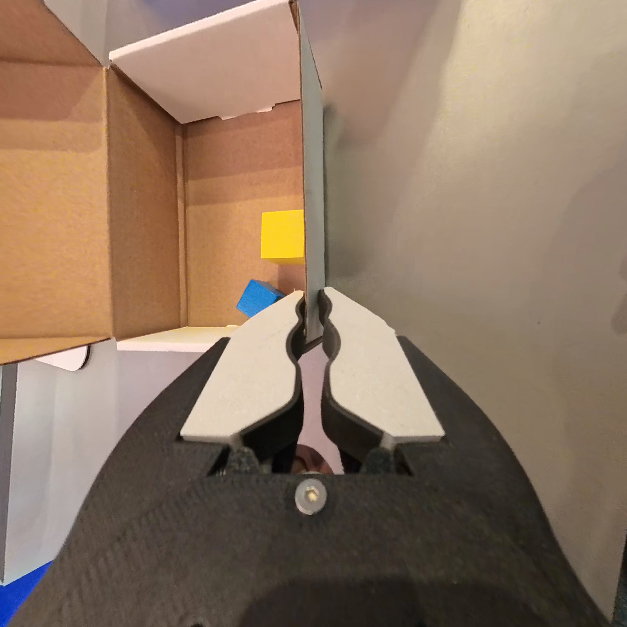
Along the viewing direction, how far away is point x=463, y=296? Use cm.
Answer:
From the lens, point x=463, y=296 is about 13.4 cm away.
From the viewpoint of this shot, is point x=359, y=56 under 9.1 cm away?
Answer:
No.
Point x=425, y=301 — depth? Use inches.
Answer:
Point x=425, y=301 appears at a camera distance of 5.6 in.
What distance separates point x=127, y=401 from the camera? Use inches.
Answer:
The estimated depth of point x=127, y=401 from the camera is 9.9 in.
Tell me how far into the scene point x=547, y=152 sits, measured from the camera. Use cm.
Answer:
The camera sees point x=547, y=152 at a depth of 12.0 cm.
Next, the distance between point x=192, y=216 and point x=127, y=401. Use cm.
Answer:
The distance from point x=192, y=216 to point x=127, y=401 is 18.9 cm.
